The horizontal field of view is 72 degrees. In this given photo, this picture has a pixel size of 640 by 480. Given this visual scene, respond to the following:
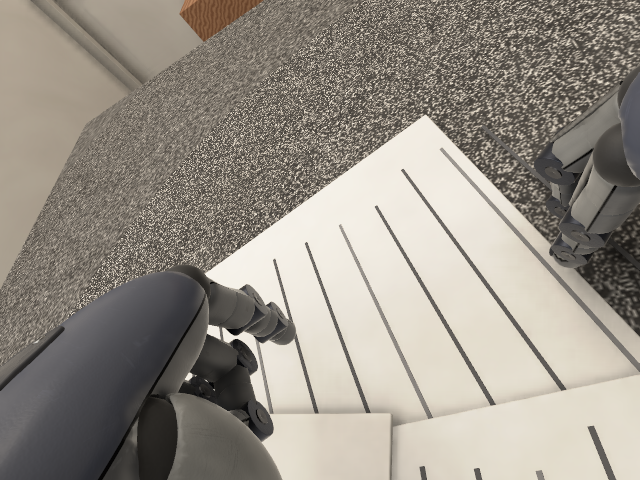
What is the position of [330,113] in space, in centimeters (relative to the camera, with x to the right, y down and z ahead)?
(0.9, -11.2, 39.0)

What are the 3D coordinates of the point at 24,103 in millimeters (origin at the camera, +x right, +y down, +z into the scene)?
(-779, -360, 1156)

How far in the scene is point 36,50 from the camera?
1.24 meters

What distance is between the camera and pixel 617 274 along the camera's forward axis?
19.5 cm

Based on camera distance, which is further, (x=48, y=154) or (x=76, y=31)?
(x=76, y=31)

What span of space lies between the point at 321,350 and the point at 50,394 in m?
0.19

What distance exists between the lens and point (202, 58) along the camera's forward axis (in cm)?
65.9

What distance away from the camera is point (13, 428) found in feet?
0.23

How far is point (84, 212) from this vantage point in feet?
1.94

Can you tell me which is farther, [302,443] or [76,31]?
[76,31]

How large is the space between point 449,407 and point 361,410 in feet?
0.15

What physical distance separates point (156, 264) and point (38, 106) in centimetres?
105.5

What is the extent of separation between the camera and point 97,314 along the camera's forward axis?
10.4cm

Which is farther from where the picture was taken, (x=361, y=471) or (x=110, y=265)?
(x=110, y=265)

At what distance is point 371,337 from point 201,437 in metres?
0.16

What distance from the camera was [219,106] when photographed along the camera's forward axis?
0.53 meters

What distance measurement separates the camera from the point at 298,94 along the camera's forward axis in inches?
17.32

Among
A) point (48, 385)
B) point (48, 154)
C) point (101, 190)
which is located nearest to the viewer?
point (48, 385)

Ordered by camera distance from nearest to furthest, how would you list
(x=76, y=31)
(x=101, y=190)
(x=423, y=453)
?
(x=423, y=453) < (x=101, y=190) < (x=76, y=31)

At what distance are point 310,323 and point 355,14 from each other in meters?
0.35

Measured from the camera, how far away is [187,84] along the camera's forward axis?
63.5 cm

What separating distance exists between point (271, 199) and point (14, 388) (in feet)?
0.98

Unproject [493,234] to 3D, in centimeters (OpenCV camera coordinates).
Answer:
(9.3, -0.3, 23.6)
